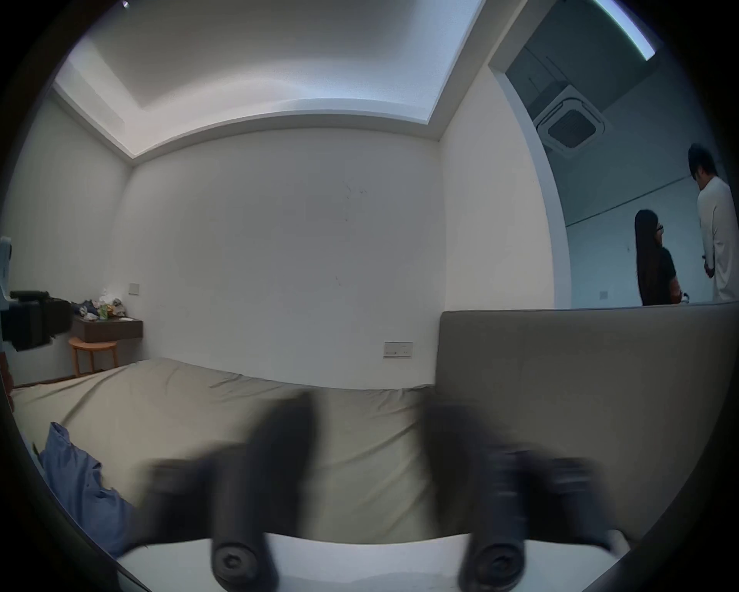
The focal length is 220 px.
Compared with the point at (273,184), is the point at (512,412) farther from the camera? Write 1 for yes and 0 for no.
0
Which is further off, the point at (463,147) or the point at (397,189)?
The point at (397,189)
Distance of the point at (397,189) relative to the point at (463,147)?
1.8 ft
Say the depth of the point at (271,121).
4.1 ft
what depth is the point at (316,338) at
4.2 ft
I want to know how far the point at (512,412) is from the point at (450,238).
3.6 ft
